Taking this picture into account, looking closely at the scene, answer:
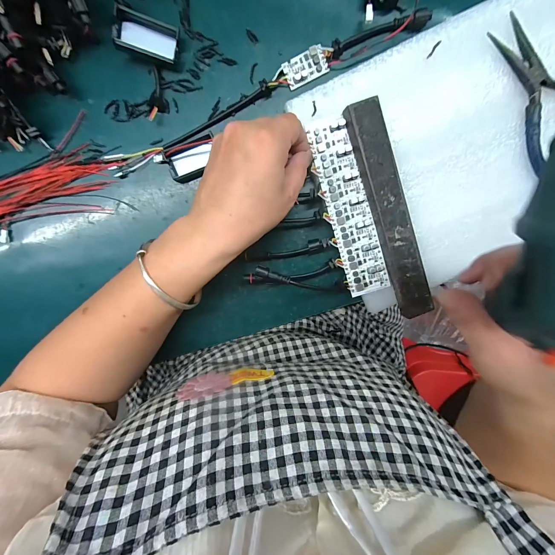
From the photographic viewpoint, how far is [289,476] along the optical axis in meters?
0.150

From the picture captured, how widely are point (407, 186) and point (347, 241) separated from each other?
0.255ft

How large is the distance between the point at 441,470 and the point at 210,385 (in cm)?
16.0

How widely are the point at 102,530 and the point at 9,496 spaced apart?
0.073 metres

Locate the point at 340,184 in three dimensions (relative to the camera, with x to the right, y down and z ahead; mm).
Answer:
(61, -90, 265)

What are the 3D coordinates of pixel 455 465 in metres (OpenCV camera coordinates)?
(0.115, 0.122, 0.177)

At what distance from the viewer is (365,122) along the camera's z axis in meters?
0.241

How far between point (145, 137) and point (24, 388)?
0.241m

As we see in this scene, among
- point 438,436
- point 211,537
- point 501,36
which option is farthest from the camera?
point 501,36

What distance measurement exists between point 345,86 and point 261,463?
1.001 ft

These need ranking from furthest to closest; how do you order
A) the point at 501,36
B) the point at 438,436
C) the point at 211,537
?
the point at 501,36 > the point at 438,436 > the point at 211,537

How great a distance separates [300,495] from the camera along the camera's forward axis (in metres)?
0.144

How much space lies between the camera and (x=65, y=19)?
228mm

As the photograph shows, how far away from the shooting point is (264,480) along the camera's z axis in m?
0.148

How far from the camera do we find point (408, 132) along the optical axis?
25.7cm

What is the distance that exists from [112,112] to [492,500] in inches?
16.65

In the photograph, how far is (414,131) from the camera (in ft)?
0.843

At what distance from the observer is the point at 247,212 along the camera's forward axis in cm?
19.3

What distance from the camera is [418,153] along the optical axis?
10.28 inches

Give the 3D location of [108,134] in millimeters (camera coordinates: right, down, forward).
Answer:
(-166, -141, 268)

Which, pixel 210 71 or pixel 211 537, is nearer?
pixel 211 537

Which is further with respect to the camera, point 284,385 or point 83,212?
point 83,212
